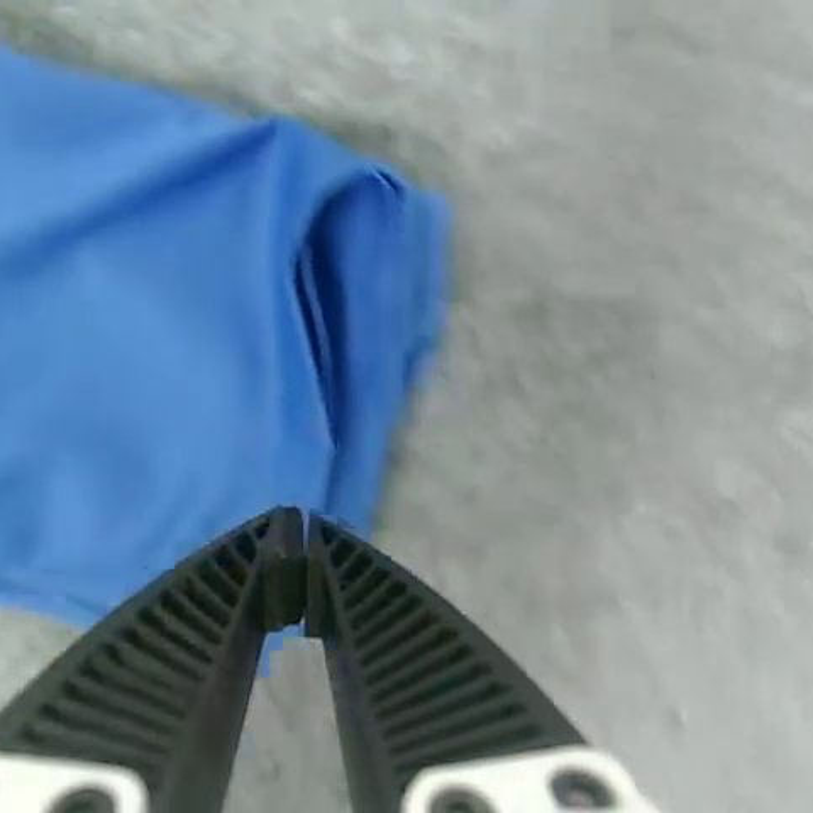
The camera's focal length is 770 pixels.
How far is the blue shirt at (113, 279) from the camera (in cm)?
23.5
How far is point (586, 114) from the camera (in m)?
0.25
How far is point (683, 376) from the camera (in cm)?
26.6
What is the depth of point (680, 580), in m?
0.27
